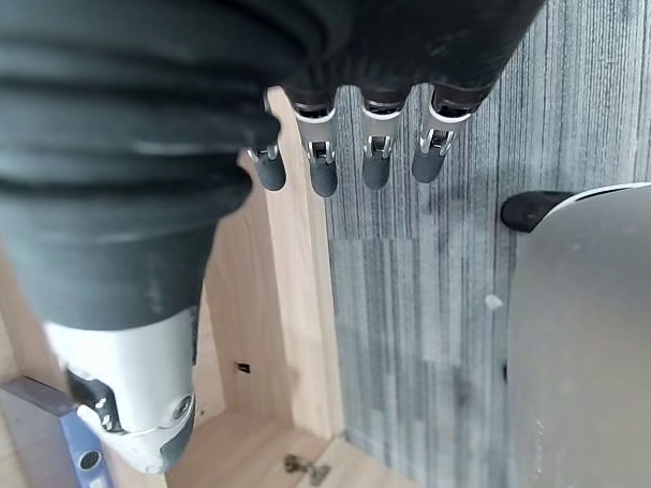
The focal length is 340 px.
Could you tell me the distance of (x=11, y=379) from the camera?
511 mm

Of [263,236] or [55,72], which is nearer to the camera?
[55,72]

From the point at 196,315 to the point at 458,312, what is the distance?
651mm

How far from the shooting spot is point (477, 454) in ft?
2.19

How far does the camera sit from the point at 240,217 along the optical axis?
0.77m

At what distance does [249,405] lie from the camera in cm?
84.3

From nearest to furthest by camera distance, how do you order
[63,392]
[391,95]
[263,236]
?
[391,95]
[63,392]
[263,236]

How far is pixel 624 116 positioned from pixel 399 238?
36.4 cm

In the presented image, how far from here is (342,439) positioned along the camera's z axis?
2.495 ft

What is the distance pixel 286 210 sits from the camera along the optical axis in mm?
713

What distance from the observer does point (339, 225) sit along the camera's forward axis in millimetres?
733

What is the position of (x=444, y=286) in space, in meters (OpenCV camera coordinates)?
(0.223, 0.081, 0.647)

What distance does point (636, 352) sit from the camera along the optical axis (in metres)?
0.12

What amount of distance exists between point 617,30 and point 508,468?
737mm

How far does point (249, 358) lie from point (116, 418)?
0.82 meters

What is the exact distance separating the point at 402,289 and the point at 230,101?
0.67m

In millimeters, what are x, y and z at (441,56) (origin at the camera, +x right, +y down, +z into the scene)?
(23, -37, 70)

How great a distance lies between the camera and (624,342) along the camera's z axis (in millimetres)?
128

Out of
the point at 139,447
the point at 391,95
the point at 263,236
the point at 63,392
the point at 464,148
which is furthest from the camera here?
the point at 263,236

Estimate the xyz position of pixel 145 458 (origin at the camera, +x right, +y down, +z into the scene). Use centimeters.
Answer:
(-3.7, 4.5, 6.7)

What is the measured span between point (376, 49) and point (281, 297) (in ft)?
2.33

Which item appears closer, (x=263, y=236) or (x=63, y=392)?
(x=63, y=392)

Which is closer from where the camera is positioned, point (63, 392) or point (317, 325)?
point (63, 392)
